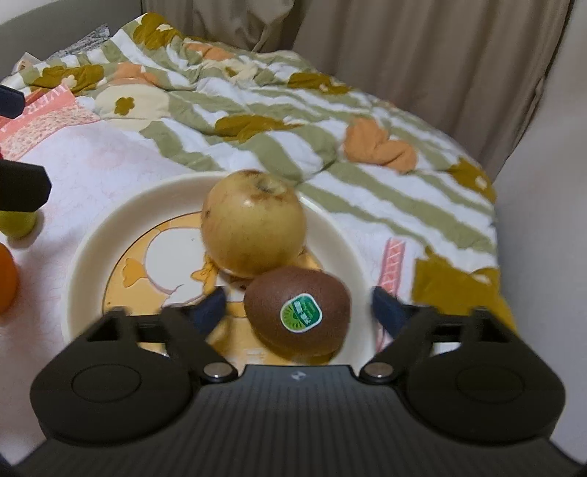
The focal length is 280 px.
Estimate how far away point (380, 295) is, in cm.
12.1
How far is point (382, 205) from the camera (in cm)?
56.9
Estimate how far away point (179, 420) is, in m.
0.039
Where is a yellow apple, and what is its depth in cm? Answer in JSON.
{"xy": [253, 219], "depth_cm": 15.3}
